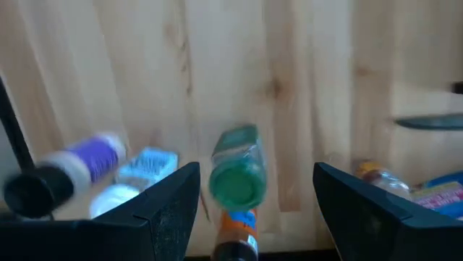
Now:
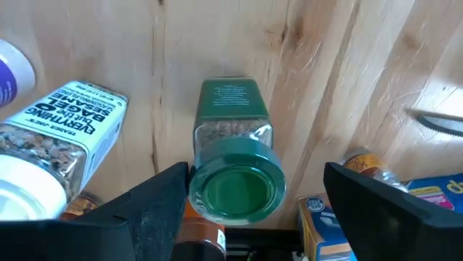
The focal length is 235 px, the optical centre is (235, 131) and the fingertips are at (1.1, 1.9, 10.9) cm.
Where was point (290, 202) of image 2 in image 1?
[319, 219]
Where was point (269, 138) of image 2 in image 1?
[254, 153]
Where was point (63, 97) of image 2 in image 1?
[141, 158]
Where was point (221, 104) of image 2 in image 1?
[227, 141]
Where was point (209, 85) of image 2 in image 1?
[225, 134]
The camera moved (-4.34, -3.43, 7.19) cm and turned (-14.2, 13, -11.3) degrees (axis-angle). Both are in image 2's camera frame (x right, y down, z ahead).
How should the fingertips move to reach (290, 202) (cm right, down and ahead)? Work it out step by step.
Match in image 1: (319, 219)
Lens distortion: small
With the camera's turn undone = (319, 219) rotated by (14.2, -13, 11.3) degrees = (248, 163)
Parallax in x = 248 − 290 = -42 px
Pixels from centre = 248 − 235 = 13 px
Depth = (focal length × move right − pixels from centre × move ahead) / parallax = (235 × (-4.34) − 13 × 7.19) / (-42) = (-1019.9 − 93.47) / (-42) = -1113.37 / (-42) = 26.5 cm
Right of the camera = (x − centre x) × depth / focal length = (290 − 235) × 26.5 / 235 = 6.2 cm
Down from the camera = (y − centre y) × depth / focal length = (202 − 131) × 26.5 / 235 = 8.0 cm
Offset = (right, down, depth) − fingertips = (6.2, 8.0, 26.5) − (1.1, 1.9, 10.9) = (5.1, 6.1, 15.6) cm
If I closed now, would that point be between the fingertips? no
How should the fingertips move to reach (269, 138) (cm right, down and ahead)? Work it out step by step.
Match in image 1: (254, 153)
Lens distortion: small
With the camera's turn undone = (254, 153) rotated by (14.2, -13, 11.3) degrees = (201, 92)
Parallax in x = 201 − 269 = -68 px
Pixels from centre = 201 − 235 = -34 px
Depth = (focal length × move right − pixels from centre × move ahead) / parallax = (235 × (-4.34) − (-34) × 7.19) / (-68) = (-1019.9 − (-244.46)) / (-68) = -775.44 / (-68) = 11.4 cm
Right of the camera = (x − centre x) × depth / focal length = (269 − 235) × 11.4 / 235 = 1.6 cm
Down from the camera = (y − centre y) × depth / focal length = (138 − 131) × 11.4 / 235 = 0.3 cm
Offset = (right, down, depth) − fingertips = (1.6, 0.3, 11.4) − (1.1, 1.9, 10.9) = (0.5, -1.6, 0.5) cm
If I closed now, would that point be between the fingertips? maybe
